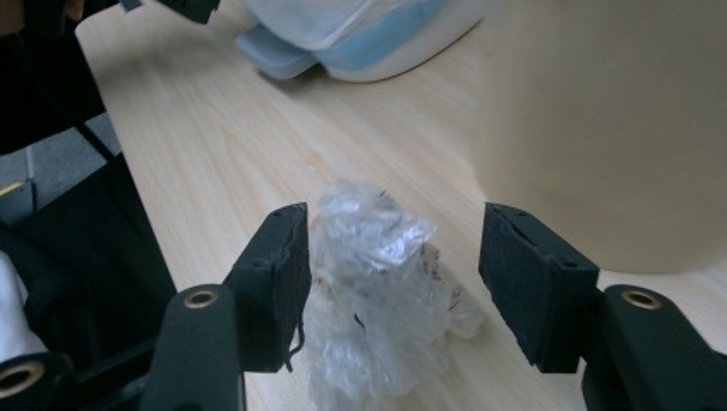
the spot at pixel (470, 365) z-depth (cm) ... 15
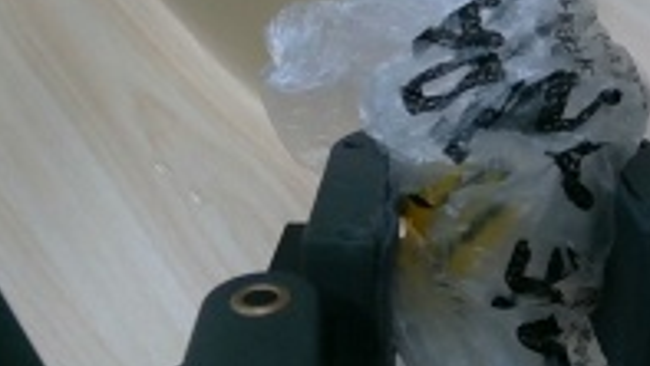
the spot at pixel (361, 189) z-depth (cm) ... 9
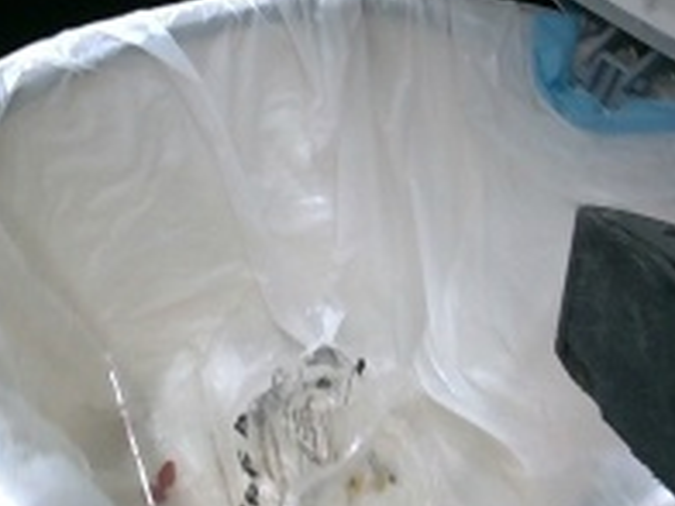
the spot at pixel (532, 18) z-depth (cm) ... 25
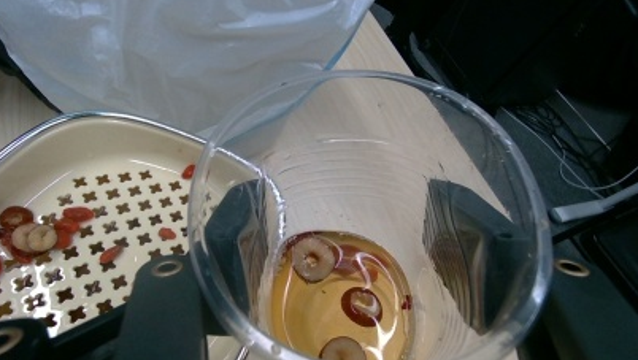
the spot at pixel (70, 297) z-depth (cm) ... 16
